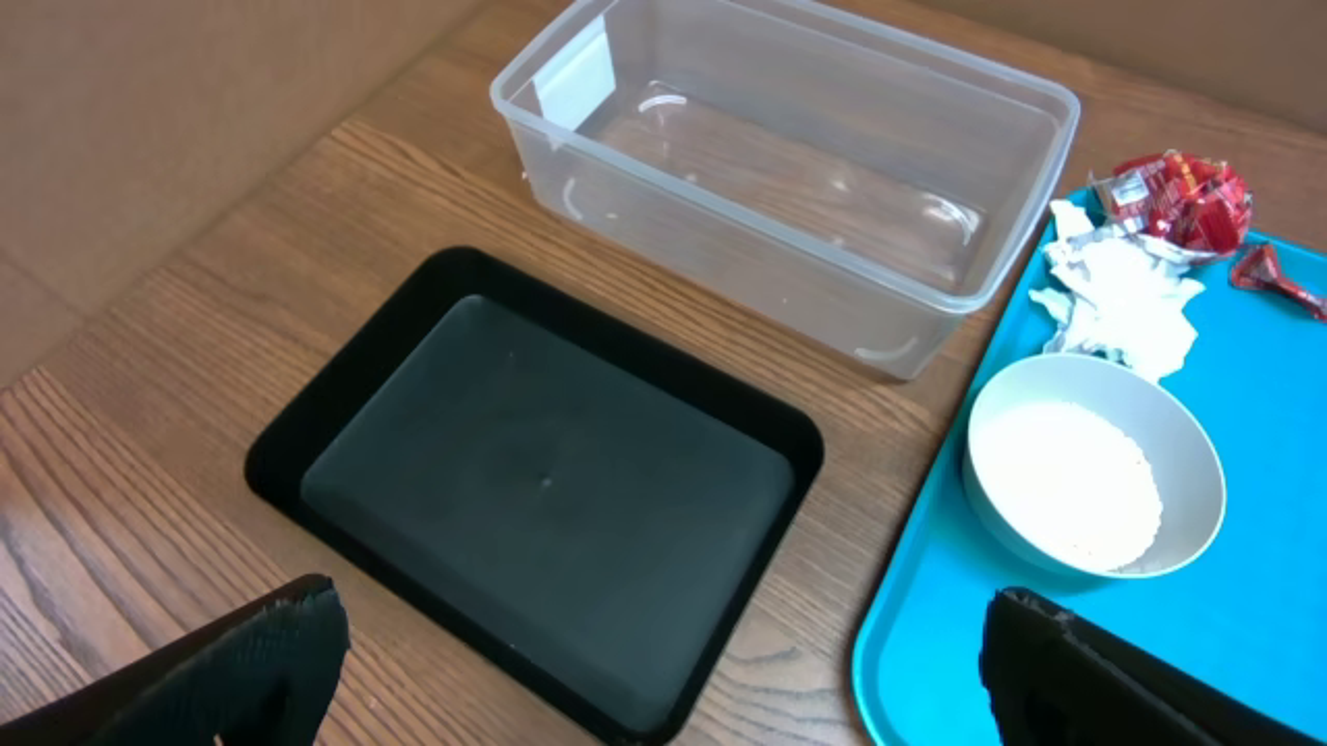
The camera is separated from the white napkin near (1116, 313) by 39.1 centimeters.
Seen from the camera, the black tray near (527, 463) lies at a depth of 39.5 centimeters.
Measured across, the black tray near (527, 463) comes to 27.1 centimeters.
The distance between the lens and the smooth teal tray near (1228, 618) is 33.8 centimeters.
